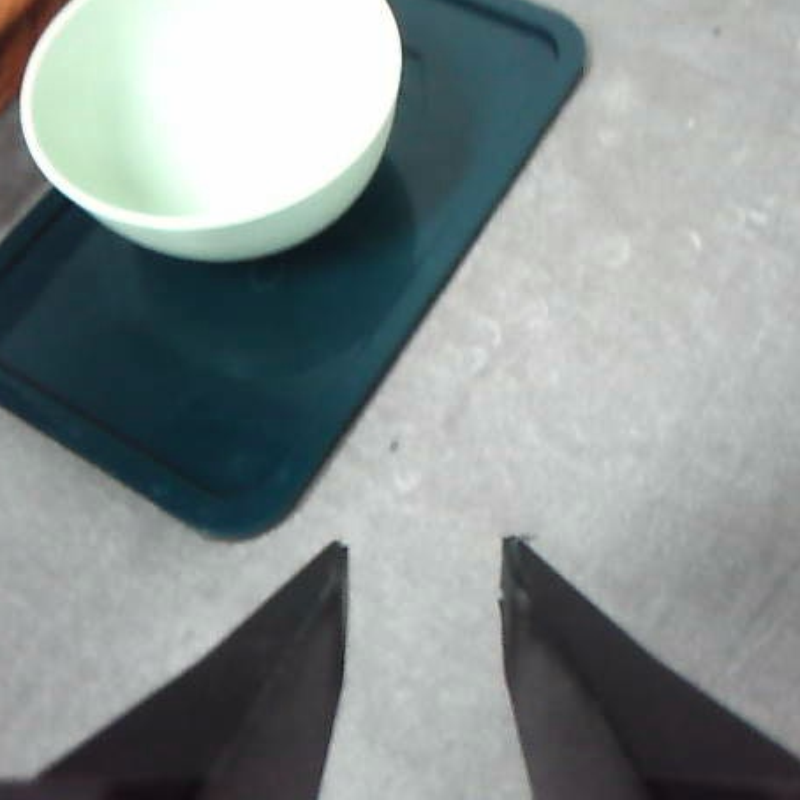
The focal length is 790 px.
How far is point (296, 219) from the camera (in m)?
0.27
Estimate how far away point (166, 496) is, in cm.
27.3
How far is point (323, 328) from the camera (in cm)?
30.3
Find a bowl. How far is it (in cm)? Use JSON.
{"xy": [208, 94], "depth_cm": 33.1}
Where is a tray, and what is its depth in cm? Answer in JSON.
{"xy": [208, 385], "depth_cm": 29.5}
